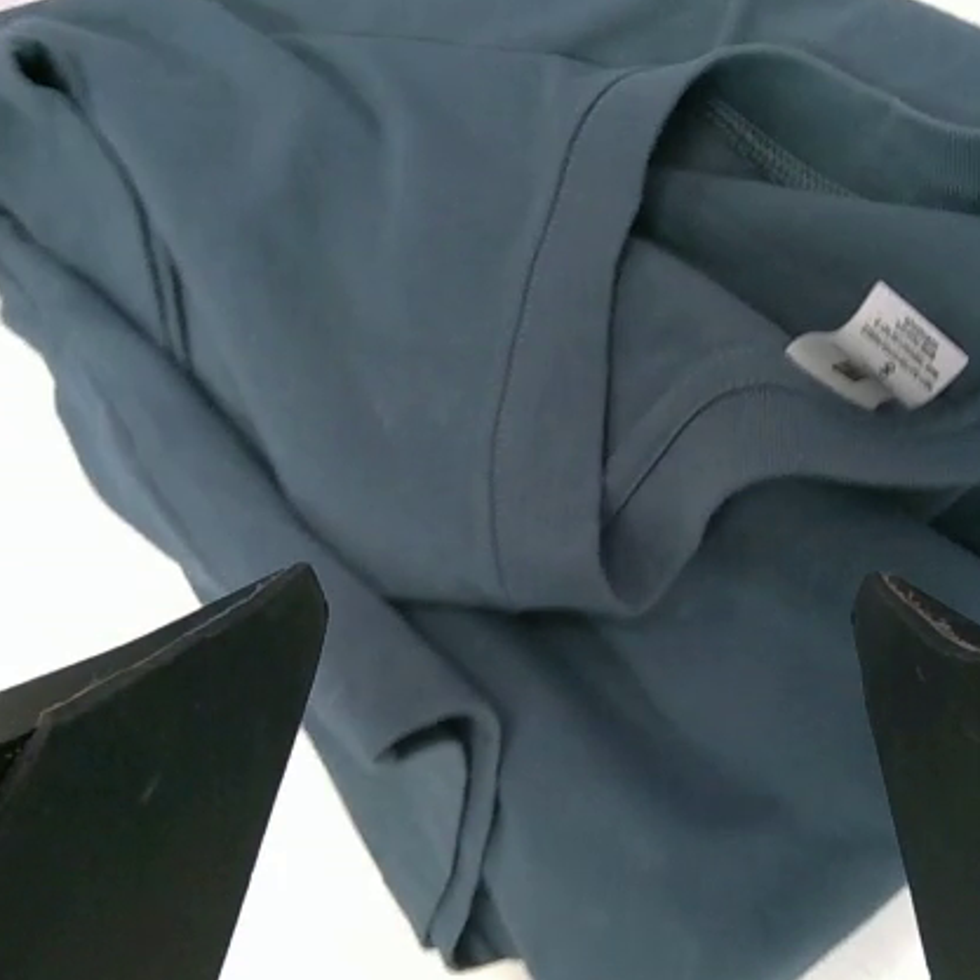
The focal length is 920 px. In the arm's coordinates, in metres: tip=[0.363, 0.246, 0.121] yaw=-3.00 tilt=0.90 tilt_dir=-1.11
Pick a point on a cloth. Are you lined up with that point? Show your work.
Cloth: pixel (414, 240)
Spot straight below the gripper: (701, 551)
Gap right in the picture ≈ -0.076 m
Gap up in the picture ≈ 0.075 m
Picture right, in the arm's axes = (cos(yaw), sin(yaw)) = (cos(-3.00), sin(-3.00)) = (-0.990, -0.141)
Picture up, in the arm's axes = (-sin(yaw), cos(yaw)) = (0.141, -0.990)
Move = gap right × picture right + gap up × picture up = -0.076 × (-0.990, -0.141) + 0.075 × (0.141, -0.990) = (0.086, -0.064) m
New position = tip + move = (0.363, 0.246) + (0.086, -0.064) = (0.449, 0.182) m
Length of the move = √(0.086² + (-0.064)²) = 0.107 m
Lined up (within 0.02 m)? 0.107 ≥ 0.02, so no
